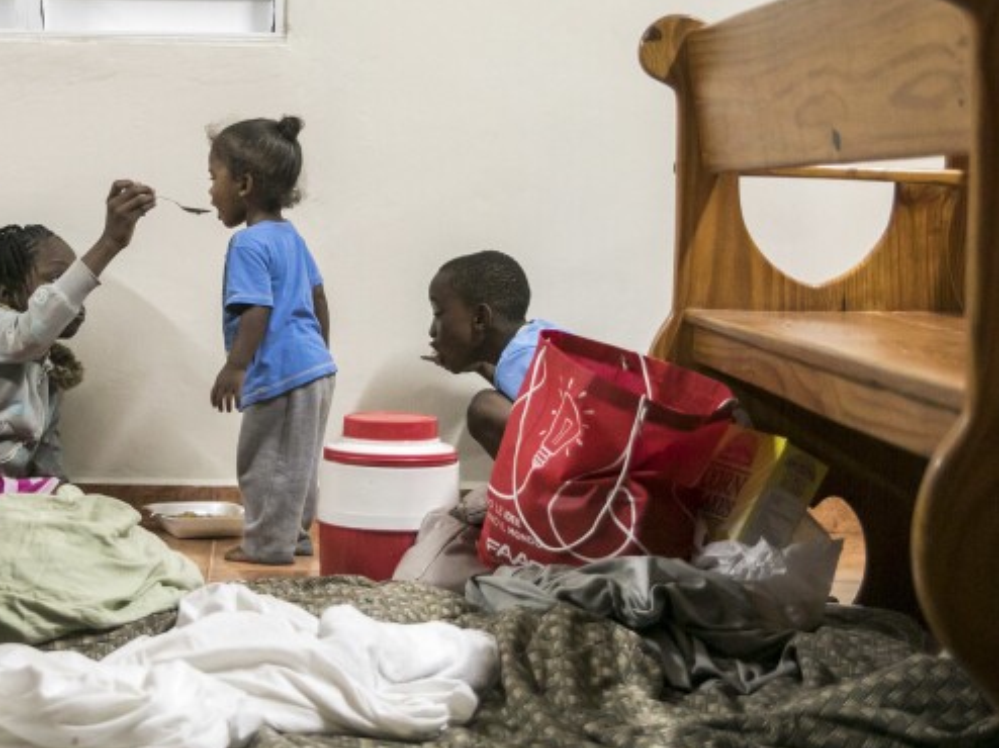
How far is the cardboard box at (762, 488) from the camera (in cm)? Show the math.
Opposite edges: (741, 428), (702, 548)
Physical size ≈ 18.3 cm
Apparent size = √((741 − 702)² + (548 − 428)²) = 126 px
Focal length ≈ 1640 px
Depth = focal length × physical size / apparent size = 1640 × 18.3 / 126 = 238.2 cm
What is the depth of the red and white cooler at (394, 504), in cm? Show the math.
Opposite edges: (386, 411), (386, 581)
Physical size ≈ 32.2 cm
Apparent size = 581 − 411 = 170 px
Depth = focal length × physical size / apparent size = 1640 × 32.2 / 170 = 310.6 cm
